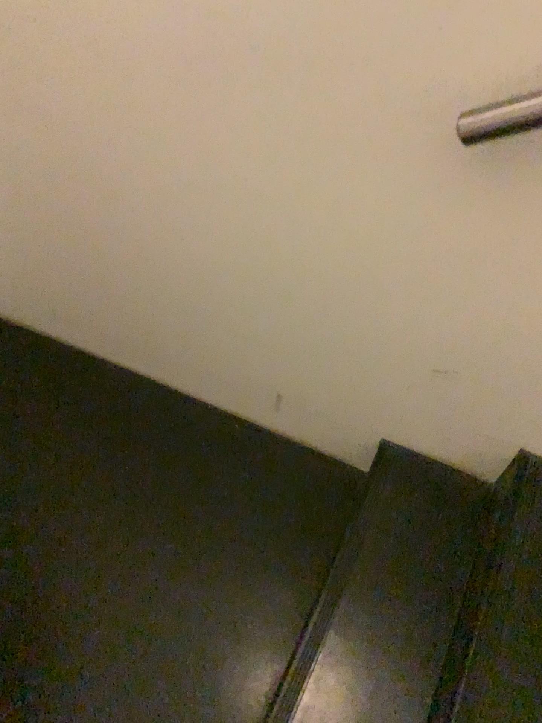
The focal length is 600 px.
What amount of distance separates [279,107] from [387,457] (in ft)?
2.80

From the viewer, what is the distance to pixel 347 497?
1.52 metres

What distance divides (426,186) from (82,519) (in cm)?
112

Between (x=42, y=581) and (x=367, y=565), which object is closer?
(x=367, y=565)

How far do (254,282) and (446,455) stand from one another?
0.59m

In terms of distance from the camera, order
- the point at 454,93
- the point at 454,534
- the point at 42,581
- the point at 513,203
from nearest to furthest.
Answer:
the point at 454,93, the point at 513,203, the point at 454,534, the point at 42,581

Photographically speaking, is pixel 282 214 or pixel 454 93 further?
pixel 282 214

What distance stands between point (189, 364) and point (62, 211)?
49 centimetres

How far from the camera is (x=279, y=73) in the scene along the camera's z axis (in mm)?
882

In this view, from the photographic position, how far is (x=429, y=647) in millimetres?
1146

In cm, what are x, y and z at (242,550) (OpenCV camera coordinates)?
(-6, 47, 145)

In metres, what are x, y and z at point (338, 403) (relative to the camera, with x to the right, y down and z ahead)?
(0.16, 0.12, 1.43)

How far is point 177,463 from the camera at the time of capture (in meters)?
1.59

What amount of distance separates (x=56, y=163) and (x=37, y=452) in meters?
0.76

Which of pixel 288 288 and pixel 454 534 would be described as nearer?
pixel 288 288

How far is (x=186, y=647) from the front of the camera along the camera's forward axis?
1312mm

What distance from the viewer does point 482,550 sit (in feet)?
3.89

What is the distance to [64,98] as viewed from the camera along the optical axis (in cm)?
111

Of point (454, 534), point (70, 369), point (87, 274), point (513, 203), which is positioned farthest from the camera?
point (70, 369)

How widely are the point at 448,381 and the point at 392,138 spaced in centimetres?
52

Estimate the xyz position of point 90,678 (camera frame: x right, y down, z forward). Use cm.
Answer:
(-38, 68, 127)

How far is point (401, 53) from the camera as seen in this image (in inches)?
30.9

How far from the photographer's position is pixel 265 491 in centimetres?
155
